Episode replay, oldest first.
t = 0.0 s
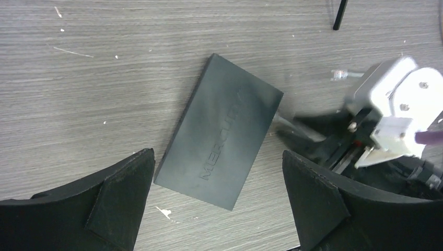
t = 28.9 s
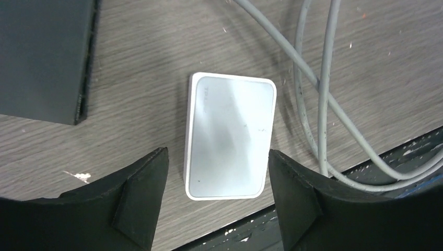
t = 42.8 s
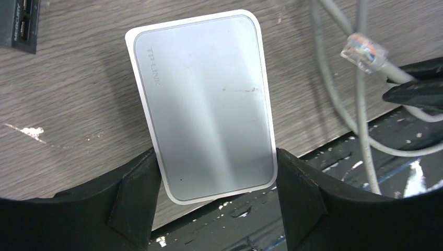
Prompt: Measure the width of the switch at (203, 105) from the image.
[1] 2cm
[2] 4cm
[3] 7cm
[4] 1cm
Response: 3

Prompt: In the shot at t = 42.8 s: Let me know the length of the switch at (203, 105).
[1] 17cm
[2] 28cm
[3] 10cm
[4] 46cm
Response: 3

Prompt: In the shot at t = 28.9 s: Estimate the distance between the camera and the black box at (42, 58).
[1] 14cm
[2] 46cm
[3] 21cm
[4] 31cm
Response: 1

